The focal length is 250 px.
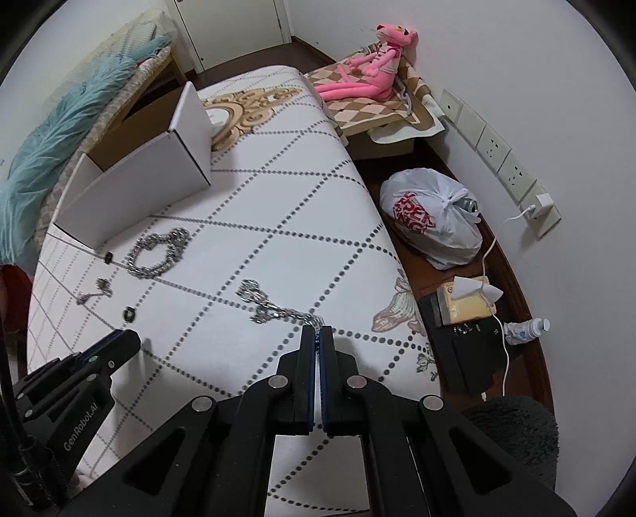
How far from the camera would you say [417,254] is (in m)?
0.610

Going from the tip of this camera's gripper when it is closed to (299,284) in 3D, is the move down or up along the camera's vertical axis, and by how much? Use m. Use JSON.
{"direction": "up", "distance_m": 0.027}

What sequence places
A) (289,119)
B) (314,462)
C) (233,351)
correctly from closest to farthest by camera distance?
1. (314,462)
2. (233,351)
3. (289,119)

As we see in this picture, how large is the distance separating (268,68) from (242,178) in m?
0.289

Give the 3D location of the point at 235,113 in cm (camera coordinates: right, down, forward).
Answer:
(-10.2, -19.9, 25.2)

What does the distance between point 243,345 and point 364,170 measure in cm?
72.0

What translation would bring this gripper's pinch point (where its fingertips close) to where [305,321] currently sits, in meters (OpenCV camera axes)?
(-0.008, -0.006, 0.016)

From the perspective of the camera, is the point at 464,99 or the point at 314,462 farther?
the point at 464,99

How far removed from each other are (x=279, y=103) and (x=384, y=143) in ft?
1.307

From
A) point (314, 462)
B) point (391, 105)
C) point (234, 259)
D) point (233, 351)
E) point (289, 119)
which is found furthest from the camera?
point (391, 105)

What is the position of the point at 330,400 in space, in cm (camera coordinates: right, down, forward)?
(0.5, 4.3, 7.3)

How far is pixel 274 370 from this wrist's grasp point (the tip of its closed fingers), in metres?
0.035

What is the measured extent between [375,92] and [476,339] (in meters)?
0.735

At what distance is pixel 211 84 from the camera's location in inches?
51.74

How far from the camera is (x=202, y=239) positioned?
0.587ft

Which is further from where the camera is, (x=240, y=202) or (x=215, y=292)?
(x=240, y=202)

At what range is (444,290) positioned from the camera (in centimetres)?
49.9

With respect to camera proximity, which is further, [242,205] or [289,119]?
[289,119]

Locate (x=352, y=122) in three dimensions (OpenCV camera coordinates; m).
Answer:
(0.093, -0.386, 0.553)

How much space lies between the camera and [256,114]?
0.794ft

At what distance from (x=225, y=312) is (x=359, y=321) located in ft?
0.284

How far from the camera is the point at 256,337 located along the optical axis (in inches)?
5.69

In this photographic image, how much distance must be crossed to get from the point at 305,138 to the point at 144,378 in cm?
25.1

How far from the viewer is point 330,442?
0.115 m

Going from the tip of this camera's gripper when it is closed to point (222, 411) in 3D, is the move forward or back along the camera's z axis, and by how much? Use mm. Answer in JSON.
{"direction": "back", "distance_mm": 61}

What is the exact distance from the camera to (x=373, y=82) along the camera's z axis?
0.548 meters

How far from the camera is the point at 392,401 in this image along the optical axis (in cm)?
6.7
